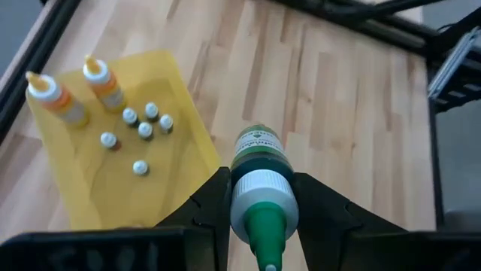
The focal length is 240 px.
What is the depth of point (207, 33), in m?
0.456
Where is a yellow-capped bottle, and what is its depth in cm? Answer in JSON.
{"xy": [99, 75], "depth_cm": 29.1}
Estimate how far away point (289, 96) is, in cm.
45.9
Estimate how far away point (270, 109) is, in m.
0.442
